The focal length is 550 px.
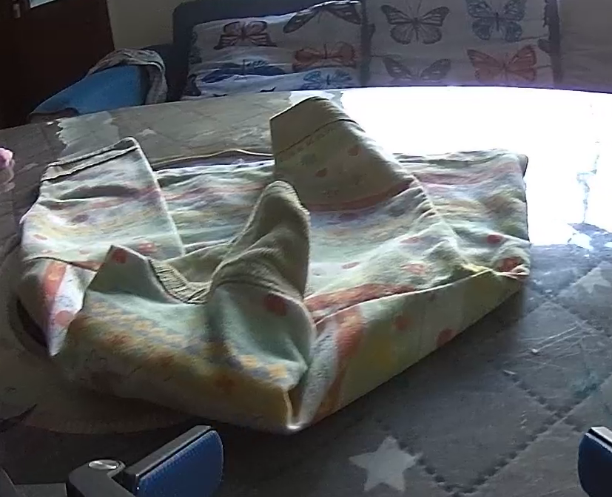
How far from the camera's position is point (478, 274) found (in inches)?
9.16

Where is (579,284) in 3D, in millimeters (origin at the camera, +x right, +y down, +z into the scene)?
(140, 17, 259)

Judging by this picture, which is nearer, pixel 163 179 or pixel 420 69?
pixel 163 179

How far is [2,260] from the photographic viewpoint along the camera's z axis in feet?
1.196

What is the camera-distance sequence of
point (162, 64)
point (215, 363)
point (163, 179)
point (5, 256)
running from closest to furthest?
point (215, 363)
point (5, 256)
point (163, 179)
point (162, 64)

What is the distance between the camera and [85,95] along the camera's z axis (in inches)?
59.61

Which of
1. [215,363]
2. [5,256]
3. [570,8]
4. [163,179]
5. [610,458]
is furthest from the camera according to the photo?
[570,8]

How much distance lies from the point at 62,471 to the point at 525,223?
269 mm

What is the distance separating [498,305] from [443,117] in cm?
29.2

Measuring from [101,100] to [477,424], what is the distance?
161.3 cm

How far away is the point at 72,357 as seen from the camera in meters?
0.214

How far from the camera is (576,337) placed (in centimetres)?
22.6

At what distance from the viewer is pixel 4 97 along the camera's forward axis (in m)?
2.467

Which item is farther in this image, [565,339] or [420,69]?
[420,69]

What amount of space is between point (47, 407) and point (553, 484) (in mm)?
218

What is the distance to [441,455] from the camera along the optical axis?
0.185 meters

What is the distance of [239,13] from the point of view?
184.5 centimetres

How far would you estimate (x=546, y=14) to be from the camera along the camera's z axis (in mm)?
1519

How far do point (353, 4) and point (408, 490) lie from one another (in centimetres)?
176.5

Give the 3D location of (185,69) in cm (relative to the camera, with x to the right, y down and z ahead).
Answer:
(-44.3, -63.7, 186.1)

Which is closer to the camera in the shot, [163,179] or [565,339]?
[565,339]

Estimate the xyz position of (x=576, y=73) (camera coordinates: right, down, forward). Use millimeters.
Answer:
(826, -575, 1526)

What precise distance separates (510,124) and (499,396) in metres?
0.339
